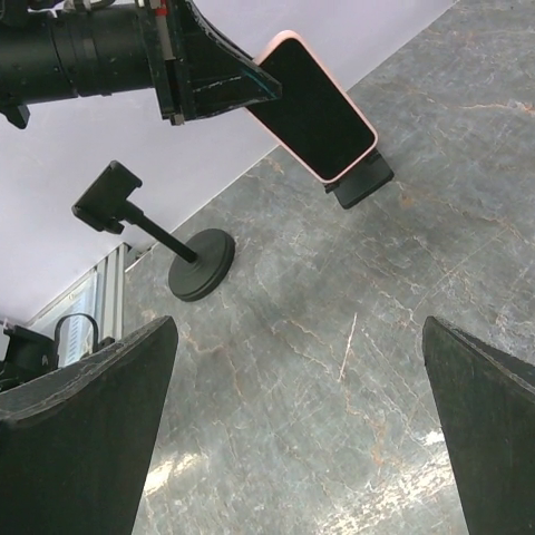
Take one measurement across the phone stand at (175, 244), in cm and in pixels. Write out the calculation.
True size ≈ 18.9 cm
Edges: (96, 181), (221, 280)
Size in pixels = √((221 − 96)² + (280 − 181)²) = 159 px
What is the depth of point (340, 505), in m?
0.341
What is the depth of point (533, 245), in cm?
36.0
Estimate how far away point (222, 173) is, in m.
0.746
